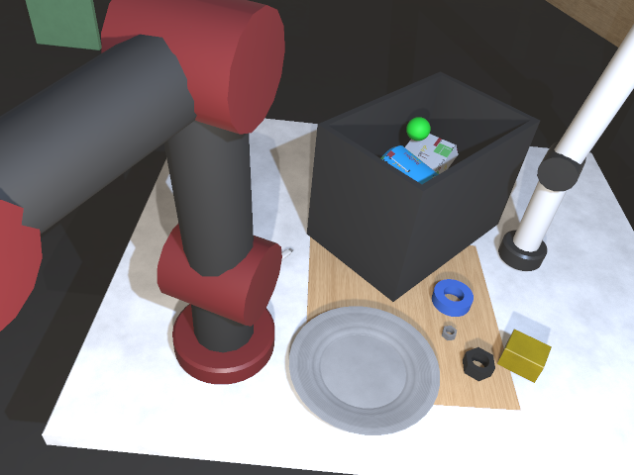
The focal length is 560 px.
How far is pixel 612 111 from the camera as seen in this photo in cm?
74.9

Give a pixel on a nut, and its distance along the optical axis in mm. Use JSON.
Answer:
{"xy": [481, 358], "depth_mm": 797}

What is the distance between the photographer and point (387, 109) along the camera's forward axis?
91.6 cm

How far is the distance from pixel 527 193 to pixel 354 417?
0.637 m

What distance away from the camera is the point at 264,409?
28.42 inches

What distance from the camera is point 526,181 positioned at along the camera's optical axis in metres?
1.149

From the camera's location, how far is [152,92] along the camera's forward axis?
0.419 m

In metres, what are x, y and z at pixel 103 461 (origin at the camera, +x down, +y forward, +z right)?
(0.618, 1.541, -0.588)

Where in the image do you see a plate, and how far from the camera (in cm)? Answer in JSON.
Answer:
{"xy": [365, 370], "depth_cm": 77.2}

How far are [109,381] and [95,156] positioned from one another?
42.7 centimetres

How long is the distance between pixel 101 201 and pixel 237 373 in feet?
5.977

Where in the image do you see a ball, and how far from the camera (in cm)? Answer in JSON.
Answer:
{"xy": [418, 129], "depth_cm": 92.4}

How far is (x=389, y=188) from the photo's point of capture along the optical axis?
76.9cm

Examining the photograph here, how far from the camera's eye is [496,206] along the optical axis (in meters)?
0.974

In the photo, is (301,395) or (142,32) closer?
(142,32)

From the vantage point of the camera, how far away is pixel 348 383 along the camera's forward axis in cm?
75.4

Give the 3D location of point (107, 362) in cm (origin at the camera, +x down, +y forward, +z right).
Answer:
(16.9, 75.3, -28.2)

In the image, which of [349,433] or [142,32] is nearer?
[142,32]

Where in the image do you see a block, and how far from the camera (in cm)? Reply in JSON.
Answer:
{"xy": [524, 355], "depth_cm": 77.1}

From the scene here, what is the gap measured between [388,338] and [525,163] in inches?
23.58

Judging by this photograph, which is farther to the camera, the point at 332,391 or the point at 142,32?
the point at 332,391
